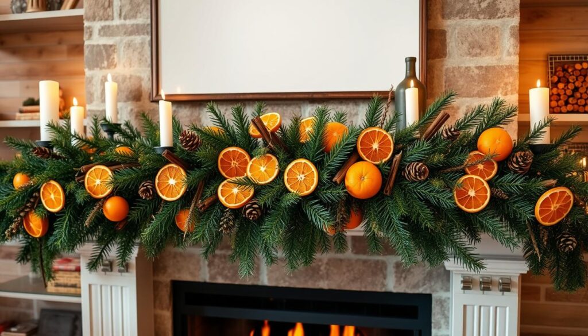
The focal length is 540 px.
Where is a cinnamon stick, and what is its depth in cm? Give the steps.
Position in the image: (393, 174)
Endpoints: (386, 194), (400, 151)
Size in pixels = √((400 − 386)² + (194 − 151)²) = 45 px
Actual size ≈ 9.0 cm
Distance from the camera = focal length × actual size / size in pixels = 540 × 9.0 / 45 = 108.0 cm
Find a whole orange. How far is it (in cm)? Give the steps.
Position in the image: (363, 180)
Endpoints: (355, 197), (370, 162)
Size in pixels = √((370 − 355)² + (197 − 162)²) = 38 px
Actual size ≈ 7.3 cm
Distance from the camera = focal length × actual size / size in pixels = 540 × 7.3 / 38 = 103.7 cm
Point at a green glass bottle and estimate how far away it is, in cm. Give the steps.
Position in the image: (402, 96)
Endpoints: (402, 128), (414, 57)
Size in pixels = √((414 − 402)² + (128 − 57)²) = 72 px
Actual size ≈ 19.3 cm
Distance from the camera = focal length × actual size / size in pixels = 540 × 19.3 / 72 = 144.8 cm
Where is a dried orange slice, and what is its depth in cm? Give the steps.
Position in the image: (471, 193)
Endpoints: (467, 174), (475, 212)
Size in pixels = √((475 − 467)² + (212 − 174)²) = 39 px
Actual size ≈ 7.5 cm
Distance from the camera = focal length × actual size / size in pixels = 540 × 7.5 / 39 = 103.8 cm
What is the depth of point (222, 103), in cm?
178.0
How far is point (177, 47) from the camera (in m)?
1.79
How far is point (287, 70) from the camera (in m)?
1.73
